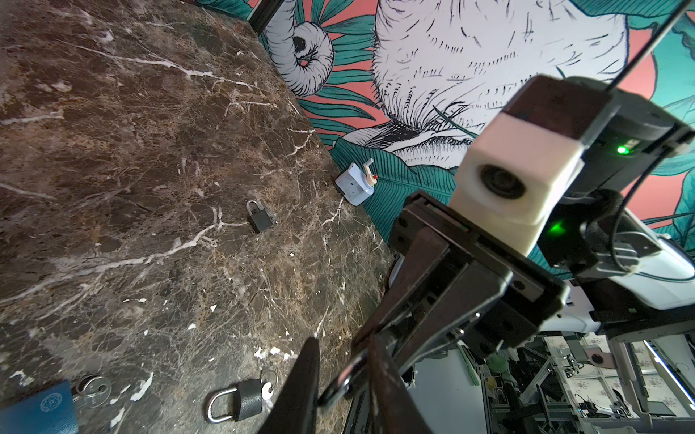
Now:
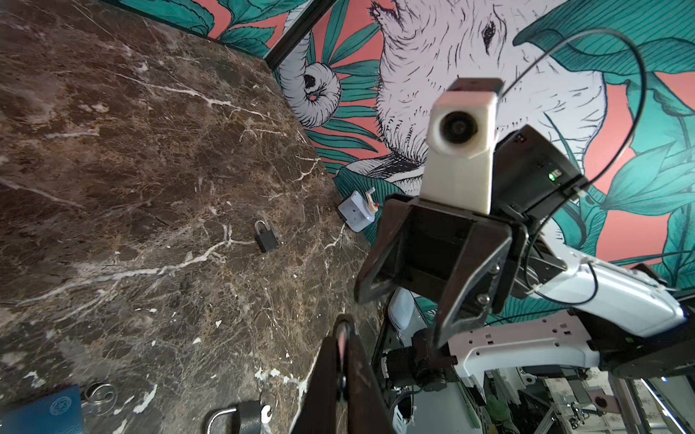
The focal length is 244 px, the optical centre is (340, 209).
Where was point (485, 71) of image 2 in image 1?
[492, 21]
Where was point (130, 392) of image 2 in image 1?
[125, 382]
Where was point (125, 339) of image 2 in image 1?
[115, 330]
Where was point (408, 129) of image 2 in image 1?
[407, 93]
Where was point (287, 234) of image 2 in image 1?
[281, 212]
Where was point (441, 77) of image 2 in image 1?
[442, 31]
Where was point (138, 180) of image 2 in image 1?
[113, 166]
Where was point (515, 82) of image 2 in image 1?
[526, 33]
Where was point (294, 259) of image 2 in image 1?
[290, 237]
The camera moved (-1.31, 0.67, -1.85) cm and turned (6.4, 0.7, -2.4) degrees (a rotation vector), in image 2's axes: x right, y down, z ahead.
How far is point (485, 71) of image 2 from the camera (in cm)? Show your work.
In image 1: (492, 21)
Lens distortion: small, but non-square pixels can throw off triangulation
Depth ≈ 56.3 cm
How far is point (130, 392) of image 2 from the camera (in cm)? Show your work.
In image 1: (125, 382)
Lens distortion: small, but non-square pixels can throw off triangulation
Depth ≈ 21.1 cm
